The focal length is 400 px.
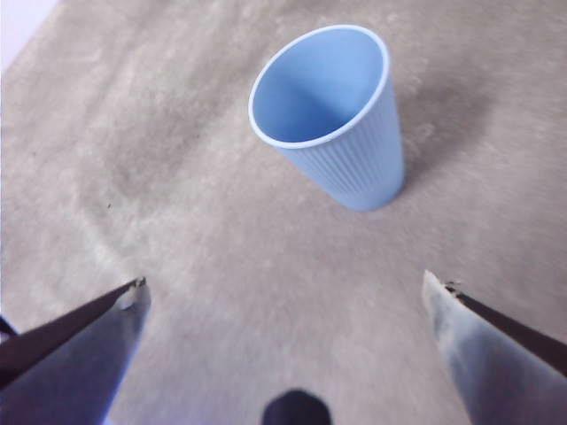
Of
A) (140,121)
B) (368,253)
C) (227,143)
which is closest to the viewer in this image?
(368,253)

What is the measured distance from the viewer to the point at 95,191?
44.0 cm

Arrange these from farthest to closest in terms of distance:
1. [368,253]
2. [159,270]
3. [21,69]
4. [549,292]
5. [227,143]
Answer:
[21,69] > [227,143] > [159,270] > [368,253] > [549,292]

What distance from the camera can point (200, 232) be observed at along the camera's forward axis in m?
0.351

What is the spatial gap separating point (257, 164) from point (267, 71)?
0.130 metres

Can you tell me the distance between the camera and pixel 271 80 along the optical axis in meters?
0.236

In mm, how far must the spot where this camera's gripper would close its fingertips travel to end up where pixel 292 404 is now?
128

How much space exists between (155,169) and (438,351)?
1.031 feet

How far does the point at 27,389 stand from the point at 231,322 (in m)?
0.228

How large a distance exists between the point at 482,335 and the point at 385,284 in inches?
6.33

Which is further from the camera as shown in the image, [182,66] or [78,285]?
[182,66]

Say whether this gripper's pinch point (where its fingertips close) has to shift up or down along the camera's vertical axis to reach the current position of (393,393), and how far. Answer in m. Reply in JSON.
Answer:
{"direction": "down", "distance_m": 0.080}

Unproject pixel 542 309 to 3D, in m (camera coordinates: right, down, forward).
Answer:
(0.138, 0.054, 0.219)

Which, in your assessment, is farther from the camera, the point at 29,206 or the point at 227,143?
the point at 29,206

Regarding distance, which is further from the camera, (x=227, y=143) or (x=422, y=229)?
(x=227, y=143)

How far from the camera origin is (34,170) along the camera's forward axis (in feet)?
1.691

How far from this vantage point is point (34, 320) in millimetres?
394

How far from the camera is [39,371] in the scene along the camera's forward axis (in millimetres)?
80

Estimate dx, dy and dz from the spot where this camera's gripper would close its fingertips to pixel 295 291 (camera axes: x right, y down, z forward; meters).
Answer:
(0.004, 0.032, 0.154)

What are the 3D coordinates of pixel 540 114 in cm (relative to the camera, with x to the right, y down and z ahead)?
(16.6, -6.4, 26.5)

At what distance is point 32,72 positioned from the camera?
2.134 feet

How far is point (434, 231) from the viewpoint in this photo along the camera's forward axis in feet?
0.864

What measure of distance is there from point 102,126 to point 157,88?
0.086 meters

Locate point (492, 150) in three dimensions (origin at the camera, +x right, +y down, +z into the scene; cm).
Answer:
(13.5, -4.1, 27.0)

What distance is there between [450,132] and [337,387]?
0.628 feet

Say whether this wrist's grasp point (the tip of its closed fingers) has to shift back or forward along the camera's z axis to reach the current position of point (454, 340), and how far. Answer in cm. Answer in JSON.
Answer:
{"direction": "back", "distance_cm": 1.8}

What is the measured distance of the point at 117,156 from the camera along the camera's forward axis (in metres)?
0.451
